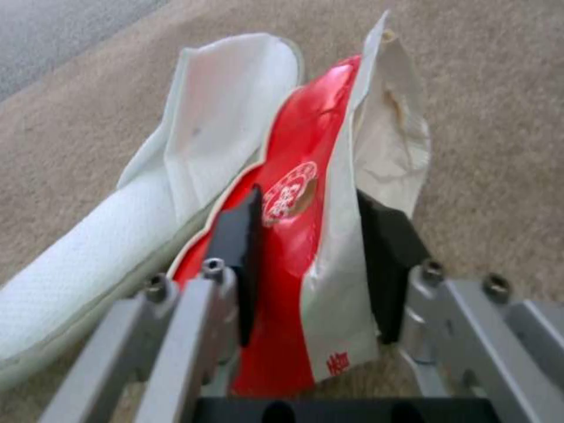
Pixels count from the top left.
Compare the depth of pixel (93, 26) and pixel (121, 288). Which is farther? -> Pixel (93, 26)
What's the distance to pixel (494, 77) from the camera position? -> 7.7 in
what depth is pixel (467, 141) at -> 6.6 in
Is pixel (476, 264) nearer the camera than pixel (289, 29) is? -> Yes
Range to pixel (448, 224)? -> 5.5 in
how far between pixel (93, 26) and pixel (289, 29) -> 23.3 in
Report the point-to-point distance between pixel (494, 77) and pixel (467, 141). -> 2.4 in
